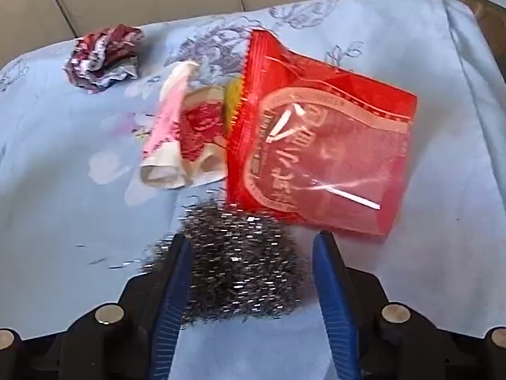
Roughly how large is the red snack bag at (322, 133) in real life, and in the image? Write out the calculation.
Real span ~ 7.0 cm
Edges: (303, 222), (337, 68)
Apparent span = sqrt((337 - 303)**2 + (222 - 68)**2) = 158 px
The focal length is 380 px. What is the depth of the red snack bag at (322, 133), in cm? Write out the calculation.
Distance from the camera = focal length * real span / apparent span = 380 * 7.0 / 158 = 16.8 cm
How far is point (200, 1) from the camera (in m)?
0.850
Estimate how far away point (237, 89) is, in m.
0.236
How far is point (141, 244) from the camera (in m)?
0.202
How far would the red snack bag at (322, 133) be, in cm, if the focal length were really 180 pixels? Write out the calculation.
Distance from the camera = focal length * real span / apparent span = 180 * 7.0 / 158 = 8.0 cm
